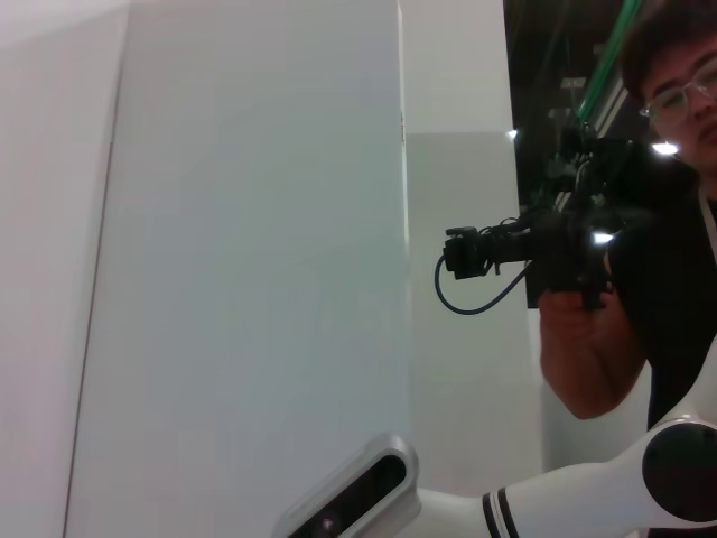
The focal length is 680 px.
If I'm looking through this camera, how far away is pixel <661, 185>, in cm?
121 cm

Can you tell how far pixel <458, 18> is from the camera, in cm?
234 cm

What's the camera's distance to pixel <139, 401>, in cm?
80 cm

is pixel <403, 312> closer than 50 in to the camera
yes

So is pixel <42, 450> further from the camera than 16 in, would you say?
yes

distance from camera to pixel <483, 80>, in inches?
89 in

